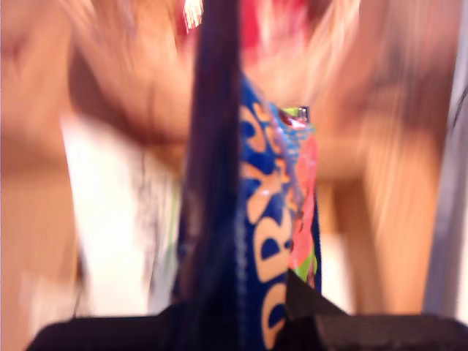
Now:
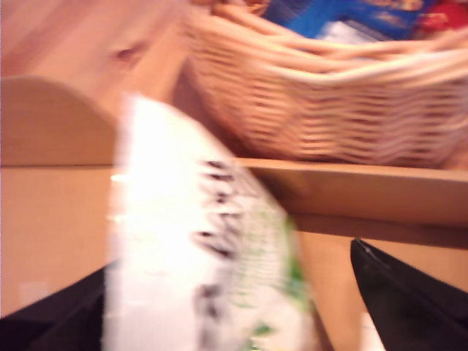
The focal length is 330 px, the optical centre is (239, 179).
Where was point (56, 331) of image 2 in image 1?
on the gripper
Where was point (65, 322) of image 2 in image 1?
on the gripper
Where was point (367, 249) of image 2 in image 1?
on the gripper
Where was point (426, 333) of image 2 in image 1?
on the gripper
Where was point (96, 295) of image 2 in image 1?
on the gripper
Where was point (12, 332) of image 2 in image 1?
on the gripper
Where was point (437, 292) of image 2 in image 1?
on the gripper
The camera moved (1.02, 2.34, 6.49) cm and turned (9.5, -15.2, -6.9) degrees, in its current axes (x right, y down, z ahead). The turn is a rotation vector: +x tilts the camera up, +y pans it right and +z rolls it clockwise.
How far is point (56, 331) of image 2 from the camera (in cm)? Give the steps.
Match in image 1: it moves with the camera, so can't triangulate
Depth by eye ~ 7.7 cm
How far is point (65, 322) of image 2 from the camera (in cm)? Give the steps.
Match in image 1: it moves with the camera, so can't triangulate
Depth by eye ~ 8.0 cm
